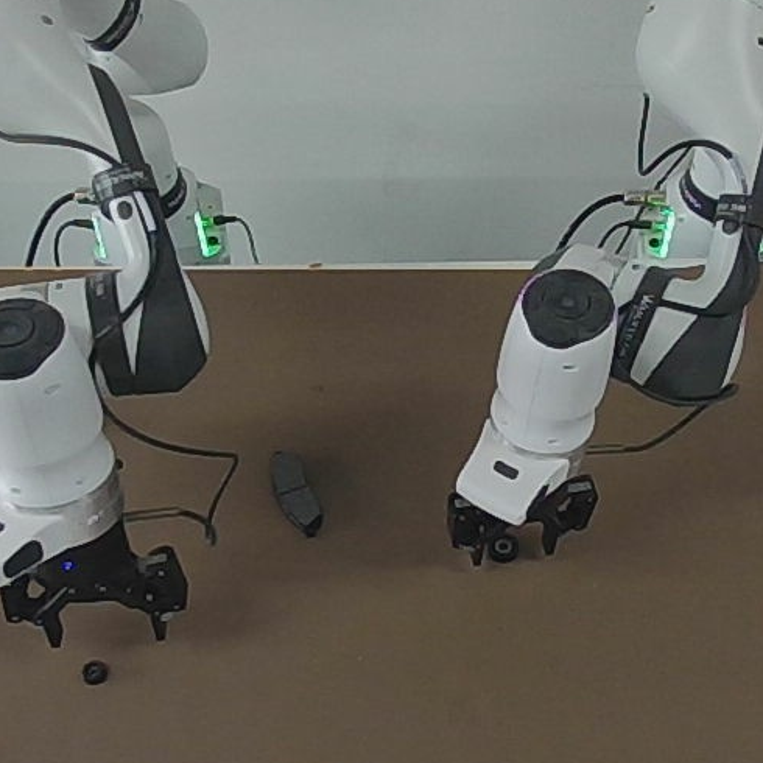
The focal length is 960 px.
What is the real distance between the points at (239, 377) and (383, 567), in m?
0.312
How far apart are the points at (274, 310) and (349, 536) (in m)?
0.349
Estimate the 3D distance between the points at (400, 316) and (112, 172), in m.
0.500
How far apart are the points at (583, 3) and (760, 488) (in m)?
0.989
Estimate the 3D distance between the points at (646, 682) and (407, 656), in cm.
23.2
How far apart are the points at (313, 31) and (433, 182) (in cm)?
39.6
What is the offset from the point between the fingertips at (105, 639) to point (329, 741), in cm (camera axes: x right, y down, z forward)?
20.7, 9.4, -0.3
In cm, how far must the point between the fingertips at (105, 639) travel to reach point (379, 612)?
25.9
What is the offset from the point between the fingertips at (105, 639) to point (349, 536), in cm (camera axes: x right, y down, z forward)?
21.3, -8.3, 12.6
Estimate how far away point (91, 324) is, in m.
0.716
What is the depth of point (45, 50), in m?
0.720
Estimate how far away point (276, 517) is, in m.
1.019
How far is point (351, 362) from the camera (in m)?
1.152
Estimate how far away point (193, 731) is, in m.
0.880
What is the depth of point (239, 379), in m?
1.132
